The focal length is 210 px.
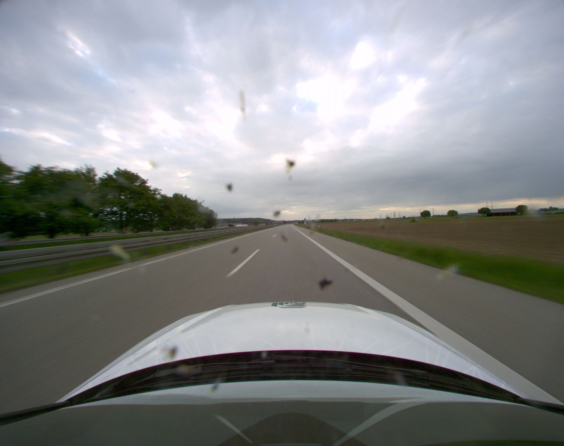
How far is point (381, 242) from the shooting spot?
520 inches

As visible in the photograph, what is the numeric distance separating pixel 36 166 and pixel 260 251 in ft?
106

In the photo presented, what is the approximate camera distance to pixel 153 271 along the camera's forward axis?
7211mm

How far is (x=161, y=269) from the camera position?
748 cm

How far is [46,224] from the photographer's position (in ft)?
78.0

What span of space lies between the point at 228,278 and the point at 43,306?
366 centimetres

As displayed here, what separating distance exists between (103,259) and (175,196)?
50.5 meters

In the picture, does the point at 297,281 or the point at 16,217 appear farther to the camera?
the point at 16,217

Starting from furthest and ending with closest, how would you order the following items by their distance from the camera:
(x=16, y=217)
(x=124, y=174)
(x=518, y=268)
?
(x=124, y=174) → (x=16, y=217) → (x=518, y=268)

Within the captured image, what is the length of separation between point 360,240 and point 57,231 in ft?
118

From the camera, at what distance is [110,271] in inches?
288

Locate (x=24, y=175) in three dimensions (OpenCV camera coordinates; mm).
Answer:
(-31468, -5465, 25381)

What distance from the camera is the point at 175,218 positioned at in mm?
51297

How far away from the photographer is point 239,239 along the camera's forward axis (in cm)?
2215

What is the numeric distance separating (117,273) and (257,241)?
1237 centimetres

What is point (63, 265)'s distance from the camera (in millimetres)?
6807

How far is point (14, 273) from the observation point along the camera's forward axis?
5422 millimetres

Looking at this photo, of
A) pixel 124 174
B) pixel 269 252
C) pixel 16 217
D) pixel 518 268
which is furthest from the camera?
pixel 124 174

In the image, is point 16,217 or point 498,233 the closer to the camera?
point 16,217

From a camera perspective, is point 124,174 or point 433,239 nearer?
point 433,239

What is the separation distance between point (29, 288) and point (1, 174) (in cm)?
2517

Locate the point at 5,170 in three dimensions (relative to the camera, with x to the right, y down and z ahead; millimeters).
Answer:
(-26357, -4725, 19848)

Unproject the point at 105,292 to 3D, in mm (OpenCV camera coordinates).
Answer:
(-4317, 1655, 5040)
